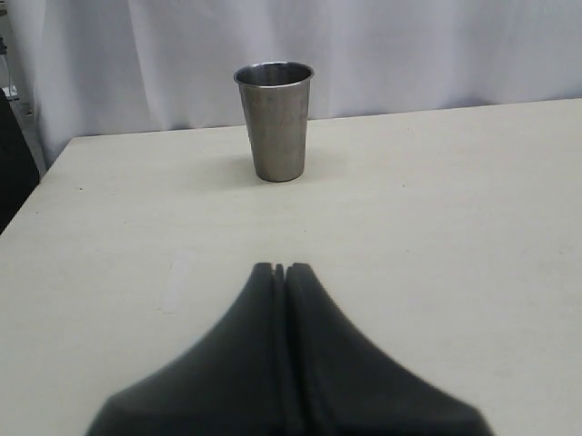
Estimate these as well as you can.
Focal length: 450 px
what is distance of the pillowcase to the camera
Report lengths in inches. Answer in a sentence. I'd need a view that shows the pillowcase, and this one doesn't.
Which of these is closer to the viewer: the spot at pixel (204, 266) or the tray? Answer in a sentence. No tray in view, so I can't say.
What depth does the camera see the spot at pixel (356, 84) at? Report lengths in inches. Tell me briefly. Roughly 26.0in.
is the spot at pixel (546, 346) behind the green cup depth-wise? I don't see the green cup anywhere in the frame.
Where in the image can you see the cup? (274, 119)
